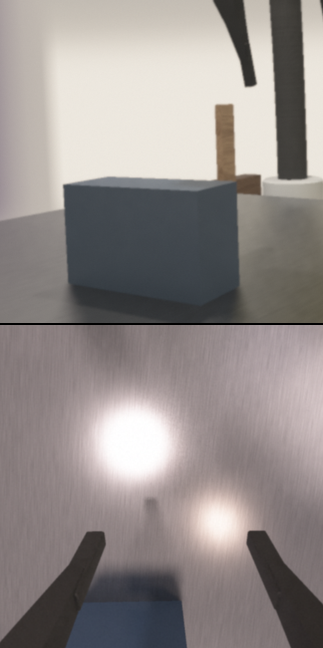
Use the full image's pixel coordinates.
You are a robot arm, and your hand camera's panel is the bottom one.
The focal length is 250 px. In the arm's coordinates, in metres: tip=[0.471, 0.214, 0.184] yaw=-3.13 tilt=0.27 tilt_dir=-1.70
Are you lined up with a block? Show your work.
Block: at (128, 629)
Where the gripper would land: (169, 487)
Error right in the image ≈ -0.044 m
Error up in the image ≈ -0.140 m
Image right, in the arm's axes = (cos(yaw), sin(yaw)) = (cos(-3.13), sin(-3.13)) = (-1.000, -0.012)
Image up, in the arm's axes = (-sin(yaw), cos(yaw)) = (0.012, -1.000)
Move = error right × image right + error up × image up = -0.044 × (-1.000, -0.012) + (-0.140) × (0.012, -1.000) = (0.042, 0.141) m
New position = tip + move = (0.471, 0.214) + (0.042, 0.141) = (0.513, 0.355) m
Distance to move = √(0.042² + 0.141²) = 0.147 m
Lined up (within 0.02 m)? 0.147 ≥ 0.02, so no
